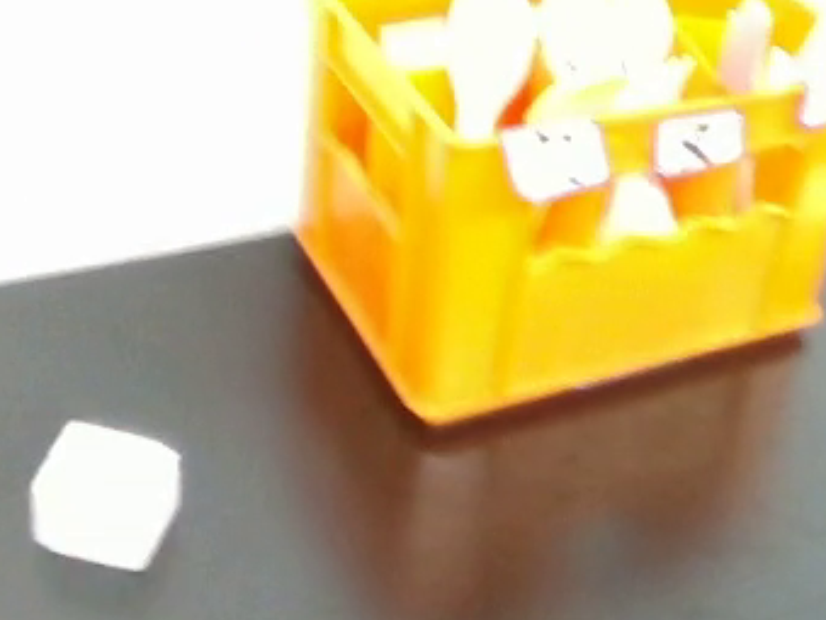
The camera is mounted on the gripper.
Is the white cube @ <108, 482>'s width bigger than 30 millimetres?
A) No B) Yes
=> B)
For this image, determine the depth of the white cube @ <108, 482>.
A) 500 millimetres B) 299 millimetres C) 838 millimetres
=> A)
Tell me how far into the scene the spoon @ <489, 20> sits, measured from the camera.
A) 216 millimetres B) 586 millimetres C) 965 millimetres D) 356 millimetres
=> B)
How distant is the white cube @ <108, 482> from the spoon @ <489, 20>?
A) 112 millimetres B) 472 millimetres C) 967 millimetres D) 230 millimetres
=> D)
